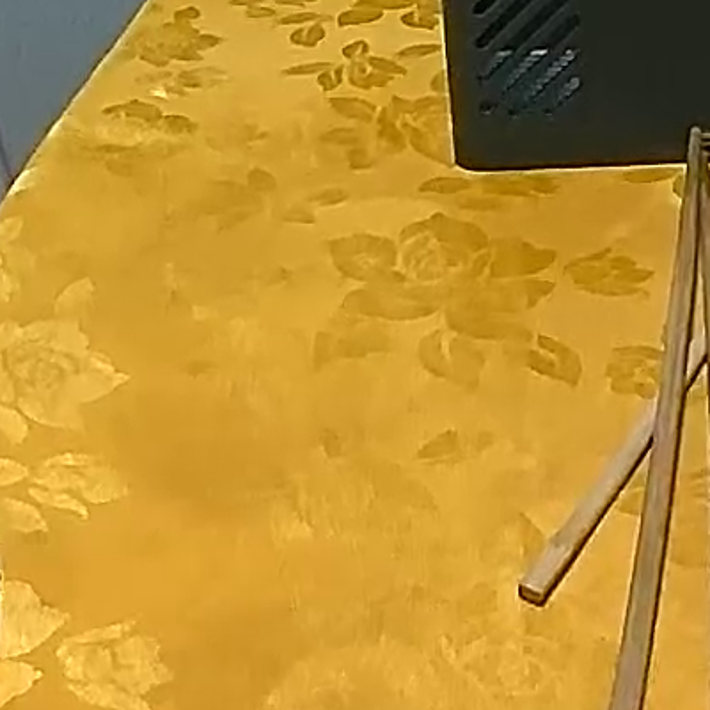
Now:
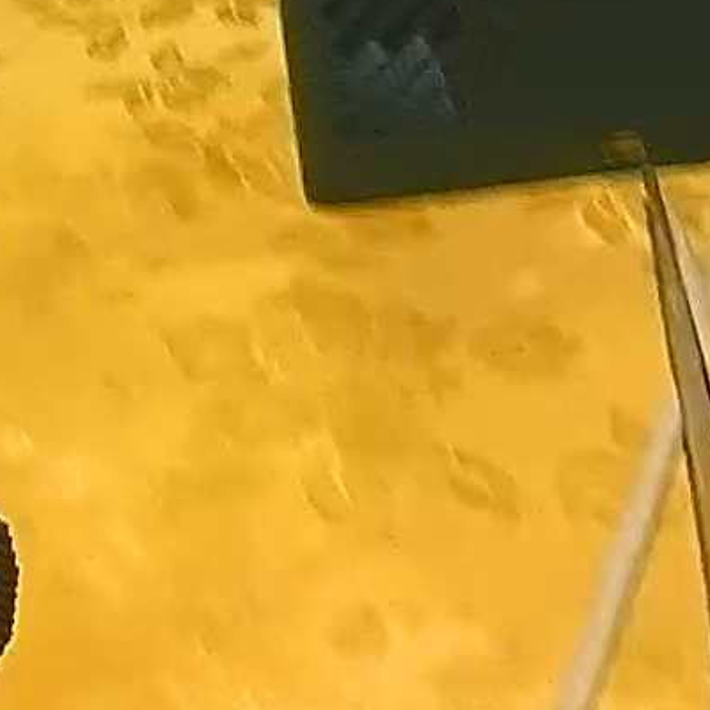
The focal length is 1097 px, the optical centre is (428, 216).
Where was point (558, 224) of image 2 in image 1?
[651, 191]
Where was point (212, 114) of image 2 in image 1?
[388, 94]
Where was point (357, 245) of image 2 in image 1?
[489, 194]
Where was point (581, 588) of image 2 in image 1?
[614, 436]
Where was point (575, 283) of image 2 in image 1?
[656, 231]
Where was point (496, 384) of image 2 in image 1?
[578, 296]
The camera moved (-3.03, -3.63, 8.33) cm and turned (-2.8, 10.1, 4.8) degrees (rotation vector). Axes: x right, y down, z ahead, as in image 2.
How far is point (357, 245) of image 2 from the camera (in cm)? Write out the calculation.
Same point in image 1: (489, 194)
Lens distortion: small
Without the rotation = (489, 194) rotated by (2.8, -10.1, -4.8) degrees = (291, 143)
Disparity in y = 143 − 245 = -102 px
Pixels from centre = 143 − 216 = -73 px
Depth = (focal length × move down − pixels from centre × move ahead) / disparity = (1097 × (-3.63) − (-73) × 8.33) / (-102) = (-3982.11 − (-608.09)) / (-102) = -3374.02 / (-102) = 33.1 cm
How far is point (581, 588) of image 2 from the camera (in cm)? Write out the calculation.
Same point in image 1: (614, 436)
Lens distortion: too large to triangulate
Depth by eye ≈ 22.9 cm
